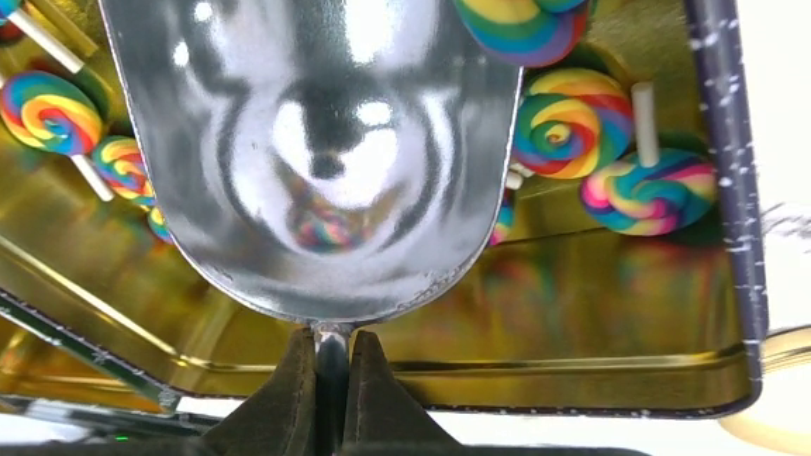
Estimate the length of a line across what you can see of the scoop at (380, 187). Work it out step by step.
Actual size ≈ 6.1 cm
Endpoints: (181, 249), (509, 147)
Apparent size = √((509 - 181)² + (249 - 147)²) = 343 px
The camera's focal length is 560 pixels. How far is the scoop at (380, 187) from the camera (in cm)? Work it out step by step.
Distance from the camera = focal length · actual size / apparent size = 560 · 6.1 / 343 = 10.0 cm
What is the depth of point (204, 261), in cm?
10.2
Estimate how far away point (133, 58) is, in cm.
8.8
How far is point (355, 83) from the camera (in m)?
0.090
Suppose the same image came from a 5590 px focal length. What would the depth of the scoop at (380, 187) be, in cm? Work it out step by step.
Distance from the camera = focal length · actual size / apparent size = 5590 · 6.1 / 343 = 99.4 cm
